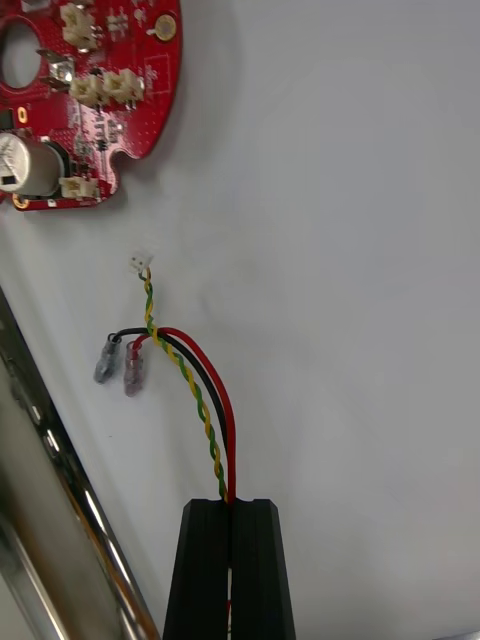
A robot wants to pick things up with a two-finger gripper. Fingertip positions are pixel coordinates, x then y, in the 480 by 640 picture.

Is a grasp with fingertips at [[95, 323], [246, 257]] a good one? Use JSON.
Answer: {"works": false, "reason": "slips"}

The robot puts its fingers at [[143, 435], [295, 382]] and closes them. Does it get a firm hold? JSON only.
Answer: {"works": true}

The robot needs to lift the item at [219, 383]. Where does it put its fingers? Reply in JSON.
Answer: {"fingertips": [[164, 421], [264, 383]]}

